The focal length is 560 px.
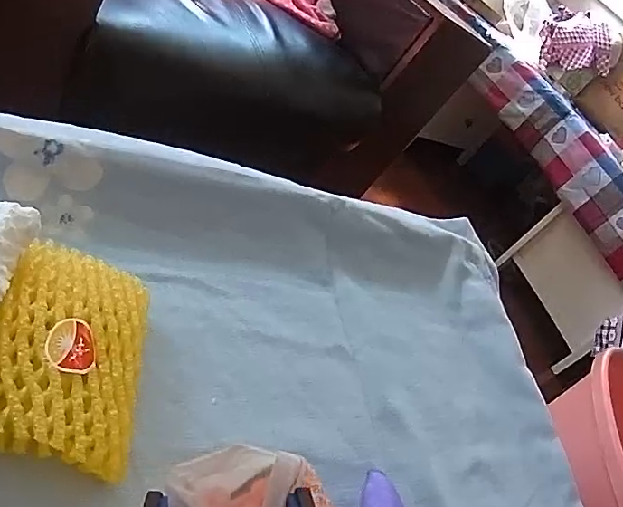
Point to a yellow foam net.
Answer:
[55,361]

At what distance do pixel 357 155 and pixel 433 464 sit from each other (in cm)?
90.9

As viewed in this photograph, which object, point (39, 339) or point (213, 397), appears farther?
point (213, 397)

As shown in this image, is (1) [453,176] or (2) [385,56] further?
(1) [453,176]

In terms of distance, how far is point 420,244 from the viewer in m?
0.340

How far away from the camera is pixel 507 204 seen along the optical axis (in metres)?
2.143

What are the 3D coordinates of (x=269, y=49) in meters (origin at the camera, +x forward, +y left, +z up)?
(0.837, 0.056, 0.324)

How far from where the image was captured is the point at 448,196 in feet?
6.026

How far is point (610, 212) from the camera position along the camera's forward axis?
1343mm

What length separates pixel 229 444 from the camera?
0.187 metres

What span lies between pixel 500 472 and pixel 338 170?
2.921 ft

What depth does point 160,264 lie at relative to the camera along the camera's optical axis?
224 mm

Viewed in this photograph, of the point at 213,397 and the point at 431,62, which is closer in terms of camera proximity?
the point at 213,397

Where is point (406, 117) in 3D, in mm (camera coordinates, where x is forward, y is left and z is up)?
(1073, -190, 272)

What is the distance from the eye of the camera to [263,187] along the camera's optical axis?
0.899 ft

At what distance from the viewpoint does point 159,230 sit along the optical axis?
23.4cm

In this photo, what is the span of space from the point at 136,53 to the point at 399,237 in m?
0.507

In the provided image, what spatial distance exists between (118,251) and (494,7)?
2.095 m
